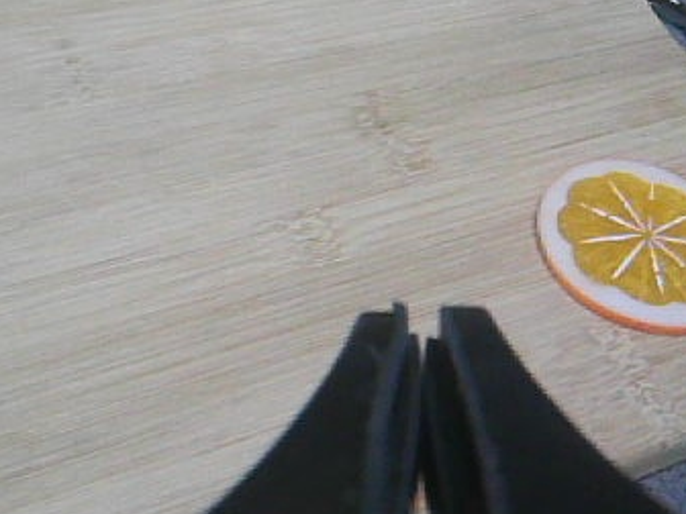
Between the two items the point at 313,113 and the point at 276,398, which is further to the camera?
the point at 313,113

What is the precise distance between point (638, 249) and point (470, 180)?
1.96 inches

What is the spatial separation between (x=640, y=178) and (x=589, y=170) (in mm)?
15

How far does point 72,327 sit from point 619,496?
184mm

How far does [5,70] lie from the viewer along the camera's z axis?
0.954ft

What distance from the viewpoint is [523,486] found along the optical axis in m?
0.081

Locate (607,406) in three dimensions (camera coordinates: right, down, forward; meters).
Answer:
(0.063, 0.036, 0.240)

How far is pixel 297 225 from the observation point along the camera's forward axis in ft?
0.871

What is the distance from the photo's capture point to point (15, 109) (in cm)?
28.3

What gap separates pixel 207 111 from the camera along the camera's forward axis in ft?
0.946

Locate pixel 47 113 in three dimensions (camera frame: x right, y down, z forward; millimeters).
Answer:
(-81, -40, 283)

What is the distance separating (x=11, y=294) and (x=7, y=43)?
0.090m

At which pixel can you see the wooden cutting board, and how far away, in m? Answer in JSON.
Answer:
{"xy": [176, 209], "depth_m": 0.266}

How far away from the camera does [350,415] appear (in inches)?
3.79

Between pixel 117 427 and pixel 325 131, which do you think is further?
pixel 325 131

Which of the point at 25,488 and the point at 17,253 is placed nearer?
the point at 25,488

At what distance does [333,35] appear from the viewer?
1.029 ft

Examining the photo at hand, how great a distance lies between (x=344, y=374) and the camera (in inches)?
4.16
